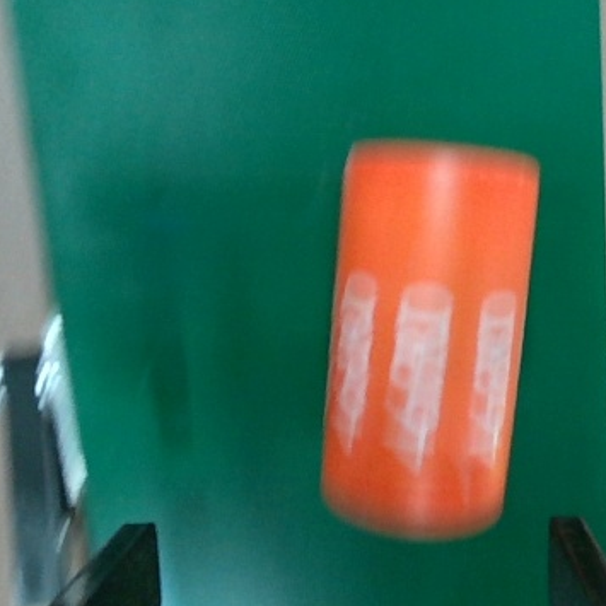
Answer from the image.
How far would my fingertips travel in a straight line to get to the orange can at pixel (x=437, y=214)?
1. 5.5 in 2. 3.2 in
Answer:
2. 3.2 in
